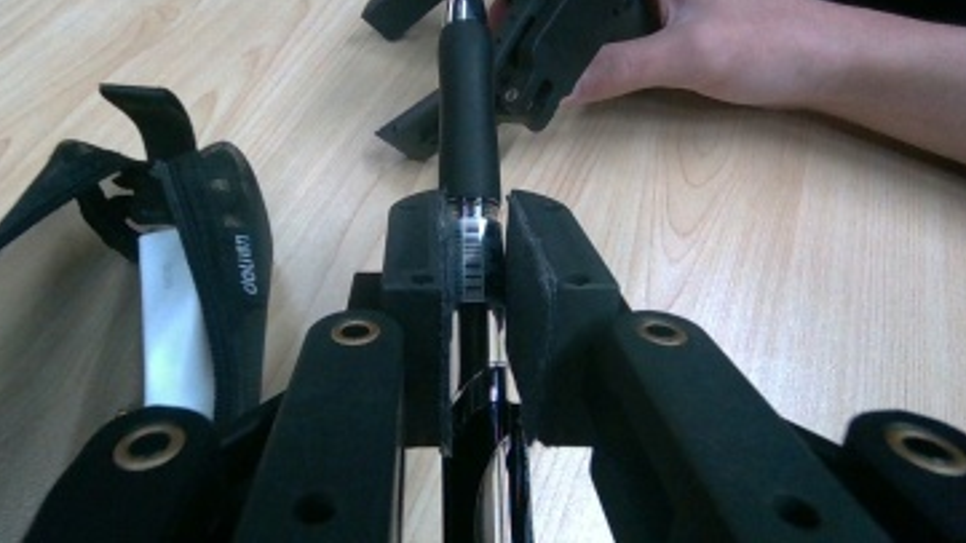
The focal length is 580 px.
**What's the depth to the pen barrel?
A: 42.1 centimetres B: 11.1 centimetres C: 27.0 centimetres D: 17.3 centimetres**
B

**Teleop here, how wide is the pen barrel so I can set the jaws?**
1.0 centimetres

